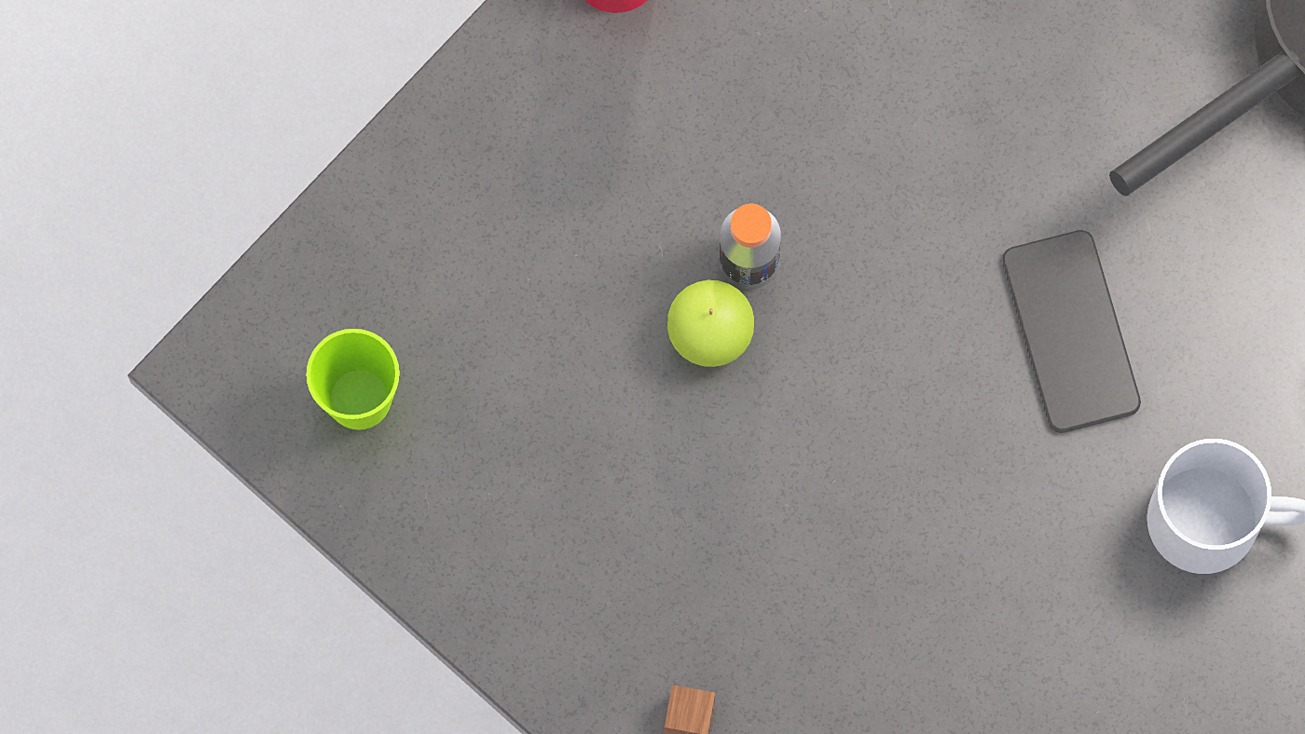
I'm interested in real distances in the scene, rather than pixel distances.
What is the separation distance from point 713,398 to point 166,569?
0.920 metres

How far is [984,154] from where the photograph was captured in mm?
3886

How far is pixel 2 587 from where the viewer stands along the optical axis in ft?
15.111

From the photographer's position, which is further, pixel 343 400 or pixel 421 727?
pixel 421 727

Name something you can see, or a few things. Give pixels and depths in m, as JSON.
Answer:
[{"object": "bottle", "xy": [749, 247], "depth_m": 3.771}, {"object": "phone", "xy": [1071, 331], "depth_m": 3.844}]

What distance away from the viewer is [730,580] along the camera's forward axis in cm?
380.8

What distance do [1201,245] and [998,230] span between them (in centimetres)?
15.2

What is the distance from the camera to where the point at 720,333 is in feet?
12.450

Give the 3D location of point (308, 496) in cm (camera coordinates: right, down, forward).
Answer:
(-25.6, 9.6, 382.5)

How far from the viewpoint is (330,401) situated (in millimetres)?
3834

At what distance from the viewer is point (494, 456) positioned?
12.570 ft

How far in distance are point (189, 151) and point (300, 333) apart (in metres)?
0.879

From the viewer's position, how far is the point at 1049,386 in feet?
12.578

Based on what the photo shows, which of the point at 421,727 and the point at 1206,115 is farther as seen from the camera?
the point at 421,727

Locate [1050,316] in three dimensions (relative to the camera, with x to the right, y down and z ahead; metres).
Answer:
(0.297, -0.038, 3.847)

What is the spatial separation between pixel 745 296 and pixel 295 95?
994mm

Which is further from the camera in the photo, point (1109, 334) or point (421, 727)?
point (421, 727)

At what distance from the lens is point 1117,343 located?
3.841m
